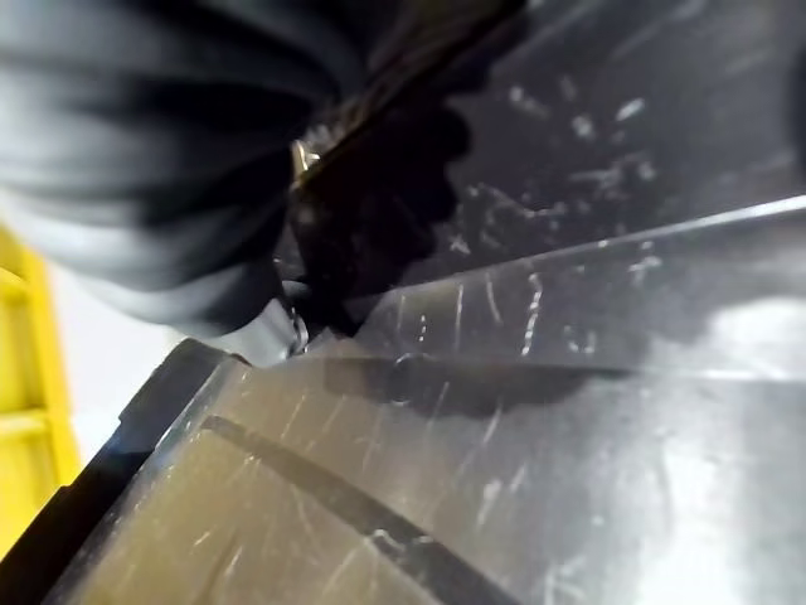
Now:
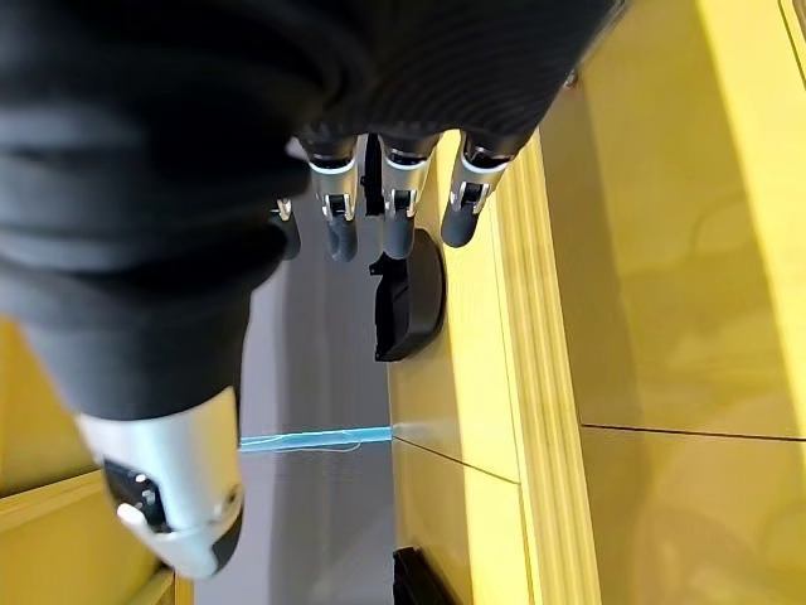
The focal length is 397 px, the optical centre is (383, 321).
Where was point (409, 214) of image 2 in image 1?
moved
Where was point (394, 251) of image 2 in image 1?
moved
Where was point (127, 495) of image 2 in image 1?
on the gripper
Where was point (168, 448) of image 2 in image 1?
moved
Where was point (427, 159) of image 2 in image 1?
moved
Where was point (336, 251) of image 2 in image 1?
moved
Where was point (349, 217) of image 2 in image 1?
moved
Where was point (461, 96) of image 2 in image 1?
moved
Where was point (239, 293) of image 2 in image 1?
on the gripper
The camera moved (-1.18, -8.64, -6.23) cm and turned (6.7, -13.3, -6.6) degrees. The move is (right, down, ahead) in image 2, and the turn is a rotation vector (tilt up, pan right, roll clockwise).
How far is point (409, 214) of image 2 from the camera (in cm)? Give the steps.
Same point in image 1: it moved, so can't triangulate
Estimated depth ≈ 16.2 cm
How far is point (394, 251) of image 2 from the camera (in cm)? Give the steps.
Same point in image 1: it moved, so can't triangulate
Estimated depth ≈ 17.8 cm
